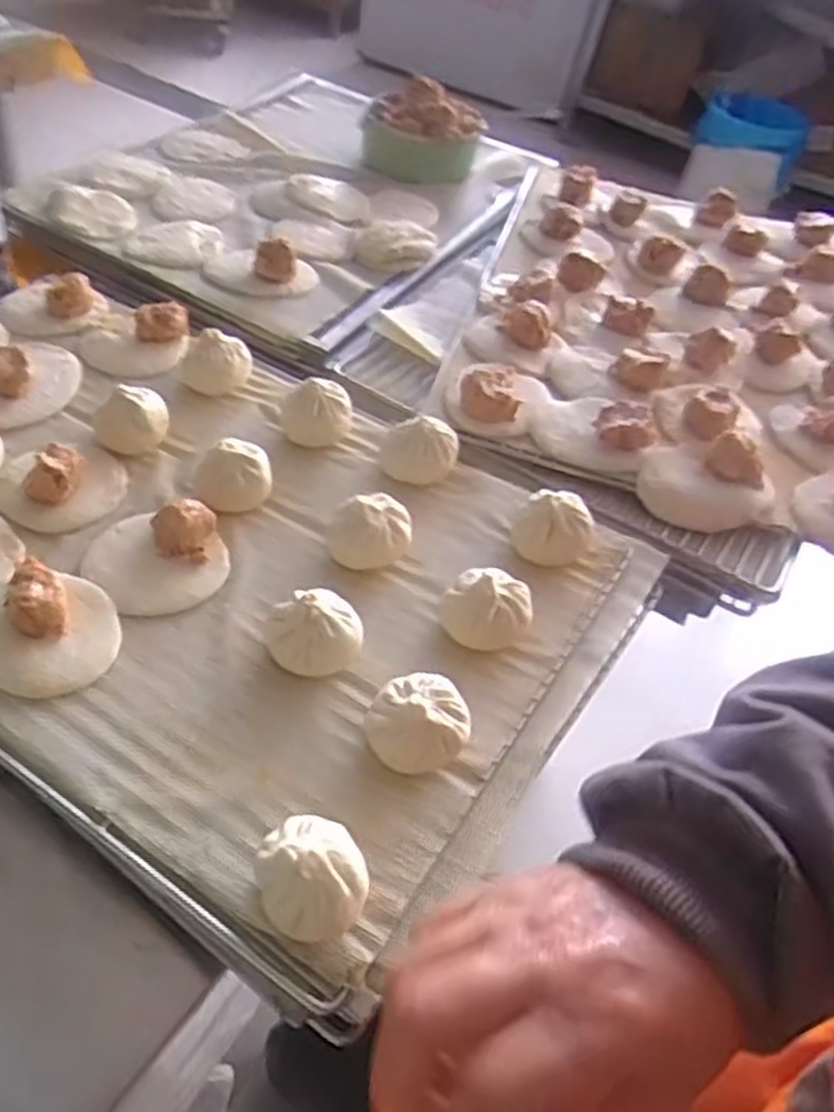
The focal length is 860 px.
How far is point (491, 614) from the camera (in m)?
0.53
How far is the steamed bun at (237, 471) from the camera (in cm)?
61.7
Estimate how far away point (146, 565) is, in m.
0.55
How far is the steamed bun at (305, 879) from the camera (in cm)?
41.8
